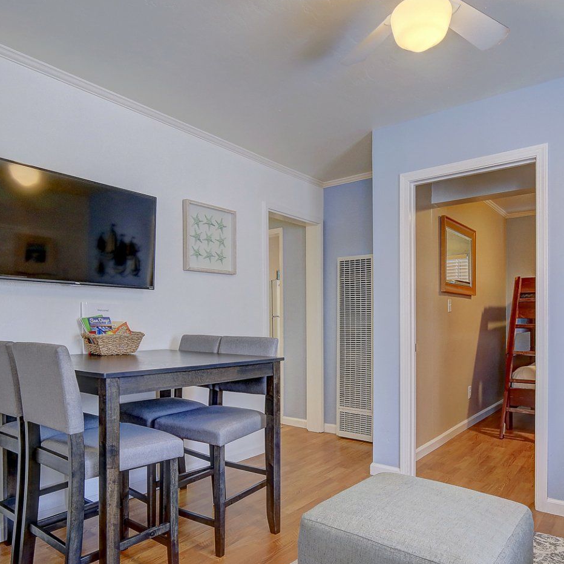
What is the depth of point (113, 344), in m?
2.365
